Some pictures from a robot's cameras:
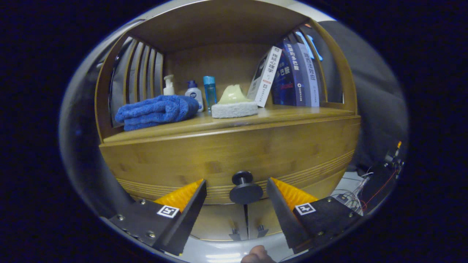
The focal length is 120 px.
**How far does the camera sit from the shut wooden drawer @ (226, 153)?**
5.7 in from the camera.

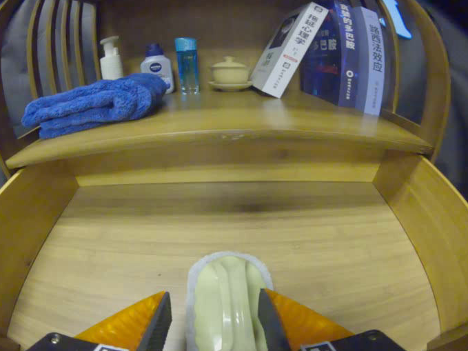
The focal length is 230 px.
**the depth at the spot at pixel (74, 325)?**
Approximately 4.7 in.

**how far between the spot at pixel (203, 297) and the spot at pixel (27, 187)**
~10.0 in

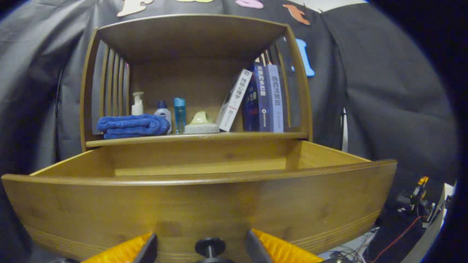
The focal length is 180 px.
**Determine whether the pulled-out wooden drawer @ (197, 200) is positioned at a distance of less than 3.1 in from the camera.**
Nope.

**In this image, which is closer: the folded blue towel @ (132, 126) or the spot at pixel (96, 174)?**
Closer: the spot at pixel (96, 174)

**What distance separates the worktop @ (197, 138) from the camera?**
14.6 in or so.

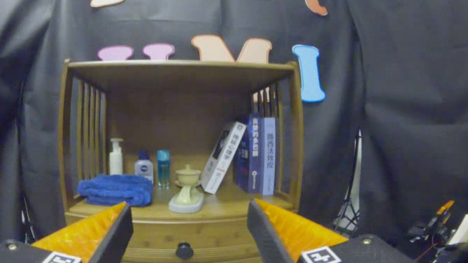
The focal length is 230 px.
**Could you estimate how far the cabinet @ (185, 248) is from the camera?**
About 16.3 in.

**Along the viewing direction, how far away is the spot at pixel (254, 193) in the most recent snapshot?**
26.1 in, roughly.

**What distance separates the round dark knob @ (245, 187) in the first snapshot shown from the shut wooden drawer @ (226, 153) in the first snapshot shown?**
It comes to 2.1 in.

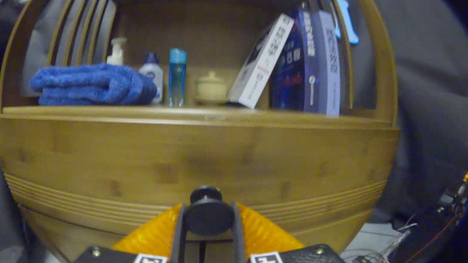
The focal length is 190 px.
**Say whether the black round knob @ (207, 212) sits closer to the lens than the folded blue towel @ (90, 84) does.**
Yep.

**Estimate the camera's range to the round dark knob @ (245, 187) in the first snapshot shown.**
Around 4.6 in.

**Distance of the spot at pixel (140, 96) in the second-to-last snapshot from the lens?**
30.8 in or so.

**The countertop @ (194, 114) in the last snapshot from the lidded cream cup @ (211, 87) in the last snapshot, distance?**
About 10.3 in, straight-line.

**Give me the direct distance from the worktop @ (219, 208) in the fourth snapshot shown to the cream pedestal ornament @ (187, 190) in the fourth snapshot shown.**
roughly 3.9 in

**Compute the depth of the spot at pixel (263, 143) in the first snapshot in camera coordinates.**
Maybe 5.7 in.

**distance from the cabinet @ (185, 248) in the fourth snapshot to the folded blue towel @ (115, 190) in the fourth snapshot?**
approx 9.0 in

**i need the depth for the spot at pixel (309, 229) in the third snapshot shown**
I'd estimate 6.1 in.

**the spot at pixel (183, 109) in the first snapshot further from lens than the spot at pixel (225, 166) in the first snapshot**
Yep.

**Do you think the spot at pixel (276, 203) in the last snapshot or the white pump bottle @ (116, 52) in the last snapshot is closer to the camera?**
It's the spot at pixel (276, 203) in the last snapshot.

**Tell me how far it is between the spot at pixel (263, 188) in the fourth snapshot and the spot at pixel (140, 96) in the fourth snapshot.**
~22.1 in

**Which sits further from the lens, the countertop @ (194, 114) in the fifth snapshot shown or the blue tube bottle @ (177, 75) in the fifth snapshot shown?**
I think the blue tube bottle.

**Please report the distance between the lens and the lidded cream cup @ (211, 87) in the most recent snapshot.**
Somewhere near 16.0 in.

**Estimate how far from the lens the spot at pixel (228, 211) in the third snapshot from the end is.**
The camera is 5.2 in from the spot at pixel (228, 211) in the third snapshot from the end.

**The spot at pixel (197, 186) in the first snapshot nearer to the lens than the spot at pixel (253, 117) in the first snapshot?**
Yep.

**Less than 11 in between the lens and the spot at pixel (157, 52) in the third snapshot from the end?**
Nope.

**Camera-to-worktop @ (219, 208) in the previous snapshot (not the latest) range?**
Roughly 21.4 in from the viewpoint.

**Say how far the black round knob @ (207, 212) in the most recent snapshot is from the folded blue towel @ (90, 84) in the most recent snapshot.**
8.3 in

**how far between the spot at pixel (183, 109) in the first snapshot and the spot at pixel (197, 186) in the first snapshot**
roughly 5.9 in

